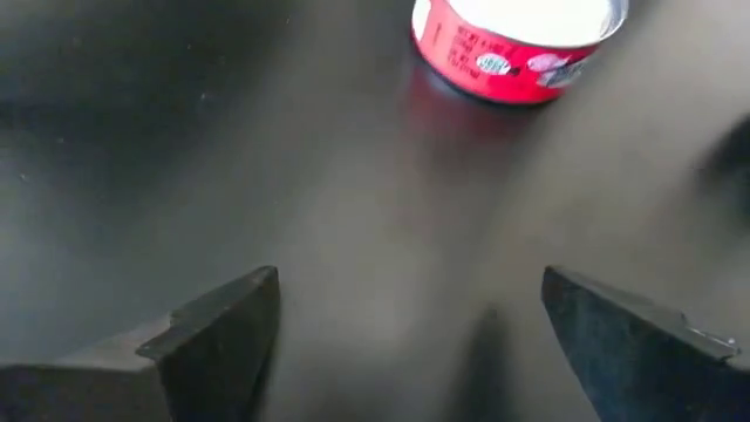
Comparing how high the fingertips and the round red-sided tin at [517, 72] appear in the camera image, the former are lower.
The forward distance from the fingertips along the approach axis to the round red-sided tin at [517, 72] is 6.5 cm.
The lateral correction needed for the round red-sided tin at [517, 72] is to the right.
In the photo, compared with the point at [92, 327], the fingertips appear higher.
